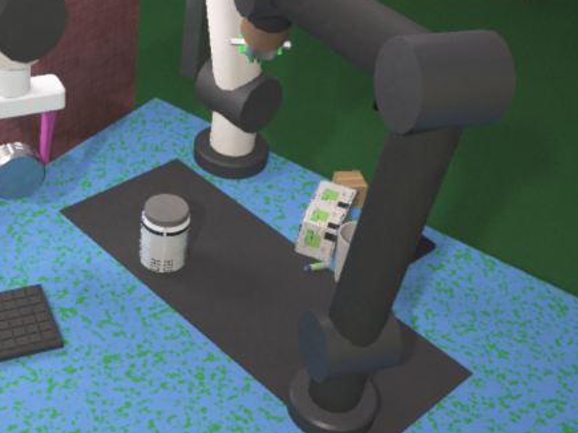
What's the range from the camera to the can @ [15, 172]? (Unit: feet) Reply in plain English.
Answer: The camera is 4.4 feet from the can @ [15, 172].
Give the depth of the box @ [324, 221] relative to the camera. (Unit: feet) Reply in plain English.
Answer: 5.1 feet.
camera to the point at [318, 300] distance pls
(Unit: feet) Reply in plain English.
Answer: Maybe 4.9 feet.
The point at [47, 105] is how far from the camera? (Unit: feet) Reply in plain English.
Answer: I'd estimate 4.2 feet.
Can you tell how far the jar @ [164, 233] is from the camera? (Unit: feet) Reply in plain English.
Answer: Looks like 4.7 feet.
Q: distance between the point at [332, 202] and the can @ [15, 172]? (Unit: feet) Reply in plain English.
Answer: The distance is about 1.7 feet.
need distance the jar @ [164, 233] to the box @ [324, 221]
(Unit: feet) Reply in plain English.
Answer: The distance is about 0.9 feet.
